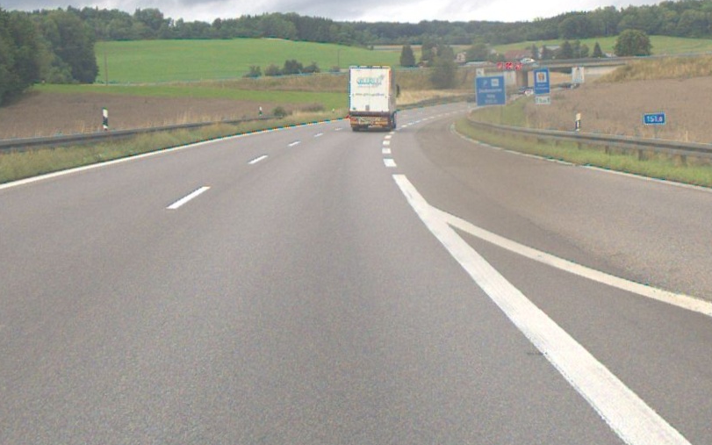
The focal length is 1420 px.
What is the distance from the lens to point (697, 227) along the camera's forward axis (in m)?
18.7

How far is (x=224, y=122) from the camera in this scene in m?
70.7

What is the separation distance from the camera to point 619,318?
10.7m

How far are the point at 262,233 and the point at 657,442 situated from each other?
431 inches

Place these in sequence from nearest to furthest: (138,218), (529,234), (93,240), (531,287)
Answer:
(531,287) → (93,240) → (529,234) → (138,218)

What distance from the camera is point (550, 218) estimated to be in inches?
793

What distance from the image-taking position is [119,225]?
60.0 ft

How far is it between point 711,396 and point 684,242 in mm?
9209

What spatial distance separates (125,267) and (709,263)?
5.87 metres

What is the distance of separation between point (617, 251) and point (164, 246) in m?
5.02

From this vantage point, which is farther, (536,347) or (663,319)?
(663,319)

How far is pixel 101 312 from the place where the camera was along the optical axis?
413 inches

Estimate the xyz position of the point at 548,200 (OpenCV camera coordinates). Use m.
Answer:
(3.28, -0.36, 24.31)

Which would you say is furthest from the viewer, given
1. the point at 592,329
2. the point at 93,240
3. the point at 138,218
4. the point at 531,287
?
the point at 138,218

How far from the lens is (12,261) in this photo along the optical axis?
13.9 metres

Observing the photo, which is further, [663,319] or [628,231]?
[628,231]

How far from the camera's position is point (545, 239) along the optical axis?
17.1 m

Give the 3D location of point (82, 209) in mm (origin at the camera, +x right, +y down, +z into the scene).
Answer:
(-4068, -187, 21061)

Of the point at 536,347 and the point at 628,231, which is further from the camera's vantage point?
the point at 628,231

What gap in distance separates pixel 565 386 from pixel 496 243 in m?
8.62

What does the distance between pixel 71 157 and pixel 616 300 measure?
26.0 metres

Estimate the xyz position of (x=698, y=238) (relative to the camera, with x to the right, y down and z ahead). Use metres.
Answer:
(4.14, 0.17, 17.31)

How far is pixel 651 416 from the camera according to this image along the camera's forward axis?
23.9 ft
